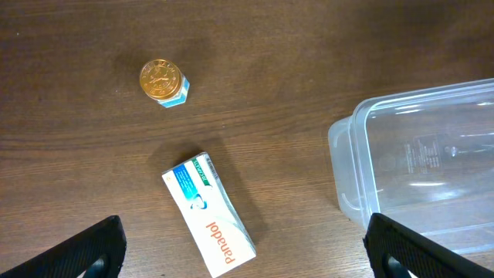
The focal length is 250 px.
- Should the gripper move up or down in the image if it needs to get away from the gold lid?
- down
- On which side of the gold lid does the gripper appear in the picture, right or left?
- right
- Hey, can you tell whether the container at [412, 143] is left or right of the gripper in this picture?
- right
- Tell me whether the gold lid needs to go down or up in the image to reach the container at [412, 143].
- down
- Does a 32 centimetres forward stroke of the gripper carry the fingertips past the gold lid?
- yes
